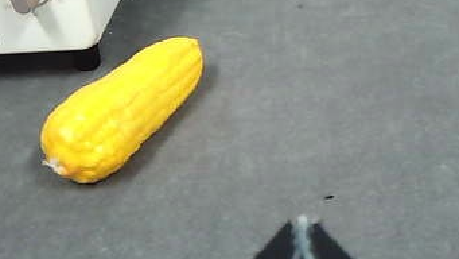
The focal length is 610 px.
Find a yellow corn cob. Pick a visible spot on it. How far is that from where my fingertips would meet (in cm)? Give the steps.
Where the fingertips would meet: at (306, 235), depth ≈ 13.4 cm
Yellow corn cob: at (100, 126), depth ≈ 31.3 cm
Ahead = object depth − fingertip depth = 31.3 − 13.4 = 17.9 cm
Right of the fingertips ≈ -10.6 cm
Down from the fingertips ≈ -2.2 cm
Total distance = √(ahead² + right² + down²) = √(17.9² + (-10.6)² + (-2.2)²) = 20.9 cm
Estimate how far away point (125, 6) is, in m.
0.528
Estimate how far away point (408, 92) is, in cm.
39.6
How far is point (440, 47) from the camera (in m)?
0.444
